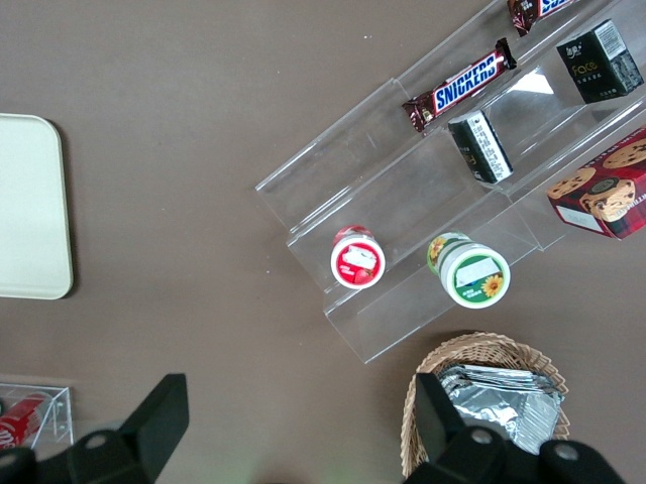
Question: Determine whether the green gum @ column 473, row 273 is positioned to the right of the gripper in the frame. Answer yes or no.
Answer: yes

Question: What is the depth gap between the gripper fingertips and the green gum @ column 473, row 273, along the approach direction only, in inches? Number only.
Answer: 7.0

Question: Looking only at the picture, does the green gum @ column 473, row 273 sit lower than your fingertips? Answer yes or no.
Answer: no

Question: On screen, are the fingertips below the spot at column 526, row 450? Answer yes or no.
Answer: no

